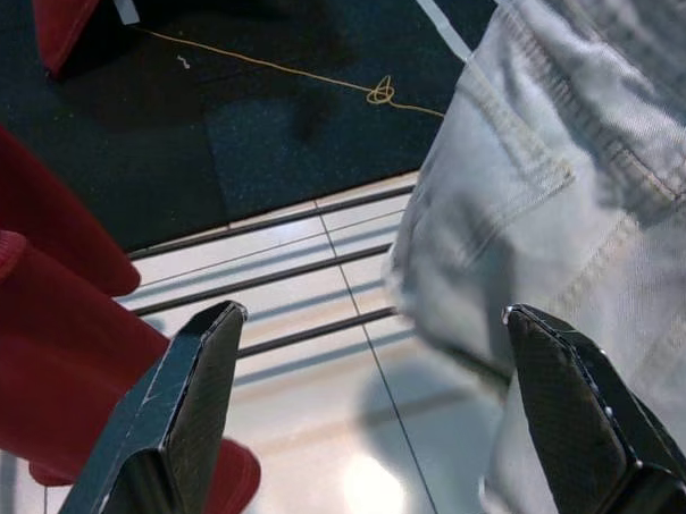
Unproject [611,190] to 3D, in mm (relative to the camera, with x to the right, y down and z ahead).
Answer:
(166, -42, 281)

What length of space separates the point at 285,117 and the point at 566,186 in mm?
829

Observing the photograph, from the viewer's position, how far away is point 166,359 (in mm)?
81

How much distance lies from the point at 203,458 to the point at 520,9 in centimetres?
34.4

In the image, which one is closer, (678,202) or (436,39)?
(678,202)

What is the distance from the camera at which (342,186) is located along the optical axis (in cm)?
91.7

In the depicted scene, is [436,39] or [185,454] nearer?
[185,454]

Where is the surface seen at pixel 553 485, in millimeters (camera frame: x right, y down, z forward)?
(40, 44, 86)

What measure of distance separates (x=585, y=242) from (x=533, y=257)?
3.7 centimetres

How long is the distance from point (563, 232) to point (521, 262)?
3.8 centimetres

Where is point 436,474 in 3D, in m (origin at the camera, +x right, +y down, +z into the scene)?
(0.137, 0.321, 0.671)

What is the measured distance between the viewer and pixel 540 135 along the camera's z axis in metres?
0.315

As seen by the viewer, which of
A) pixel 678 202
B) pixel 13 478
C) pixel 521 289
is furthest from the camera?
pixel 13 478

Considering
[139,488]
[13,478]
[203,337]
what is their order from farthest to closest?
[13,478] > [203,337] > [139,488]

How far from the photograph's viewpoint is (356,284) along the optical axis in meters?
0.812

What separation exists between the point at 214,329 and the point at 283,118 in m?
1.005

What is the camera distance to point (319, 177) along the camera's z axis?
932 millimetres

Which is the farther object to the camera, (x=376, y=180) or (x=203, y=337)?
(x=376, y=180)

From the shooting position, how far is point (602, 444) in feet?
0.240

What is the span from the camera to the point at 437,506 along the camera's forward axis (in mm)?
649

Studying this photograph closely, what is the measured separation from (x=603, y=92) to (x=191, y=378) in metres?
0.286

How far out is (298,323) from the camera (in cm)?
77.7

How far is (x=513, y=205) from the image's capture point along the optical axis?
0.332m
